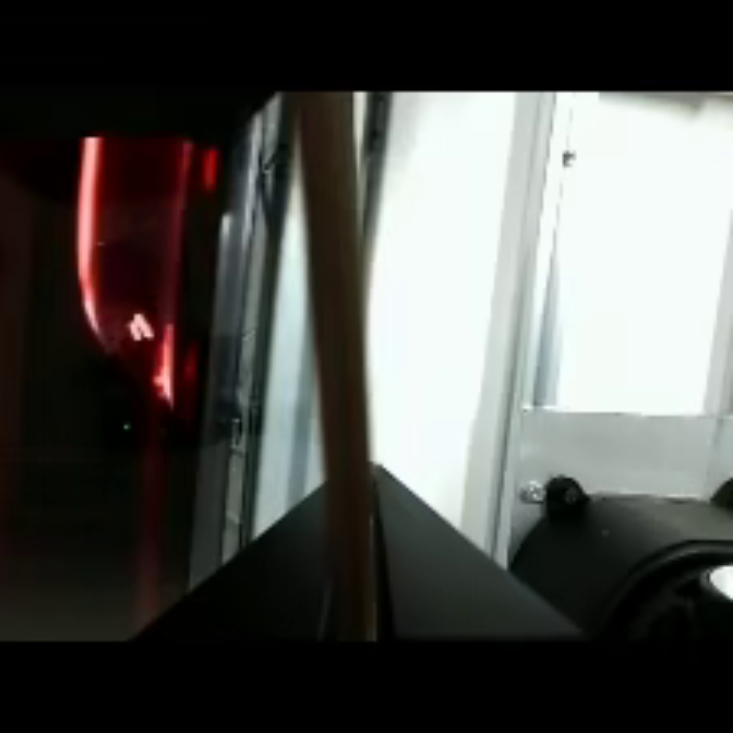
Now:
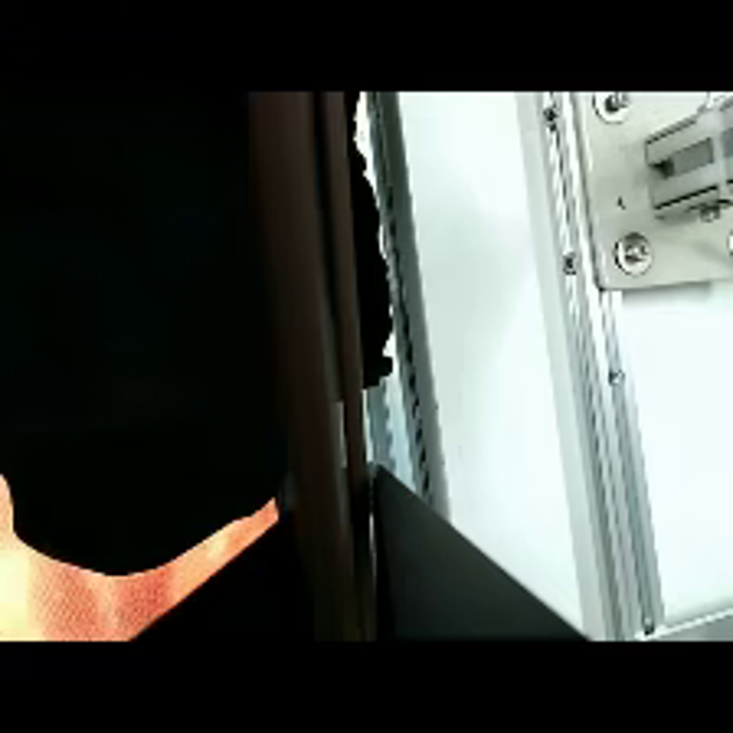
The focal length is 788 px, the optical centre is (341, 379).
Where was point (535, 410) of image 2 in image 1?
[482, 170]
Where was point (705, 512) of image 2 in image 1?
[632, 319]
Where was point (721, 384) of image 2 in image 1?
[683, 202]
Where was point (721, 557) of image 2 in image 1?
[637, 367]
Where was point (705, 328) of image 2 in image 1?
[681, 142]
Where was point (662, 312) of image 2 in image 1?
[640, 113]
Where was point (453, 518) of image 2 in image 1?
[376, 247]
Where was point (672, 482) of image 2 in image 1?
[605, 281]
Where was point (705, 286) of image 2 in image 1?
[693, 100]
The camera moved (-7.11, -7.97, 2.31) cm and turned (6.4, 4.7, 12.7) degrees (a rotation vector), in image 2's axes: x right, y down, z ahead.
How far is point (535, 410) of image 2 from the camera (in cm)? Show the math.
In image 1: (482, 170)
Lens distortion: small
With the camera's turn undone = (482, 170) rotated by (-6.4, -4.7, -12.7) degrees = (376, 245)
Disparity in y = 245 - 410 = -165 px
Pixels from centre = 245 - 379 = -134 px
Depth = (focal length * move down - pixels from centre * move ahead) / disparity = (788 * (-7.97) - (-134) * 2.31) / (-165) = (-6280.36 - (-309.54)) / (-165) = -5970.82 / (-165) = 36.2 cm
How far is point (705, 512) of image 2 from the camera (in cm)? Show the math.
In image 1: (632, 319)
Lens distortion: small
With the camera's turn undone = (632, 319) rotated by (-6.4, -4.7, -12.7) degrees = (549, 353)
Disparity in y = 353 - 512 = -159 px
Pixels from centre = 353 - 379 = -26 px
Depth = (focal length * move down - pixels from centre * move ahead) / disparity = (788 * (-7.97) - (-26) * 2.31) / (-159) = (-6280.36 - (-60.06)) / (-159) = -6220.3 / (-159) = 39.1 cm
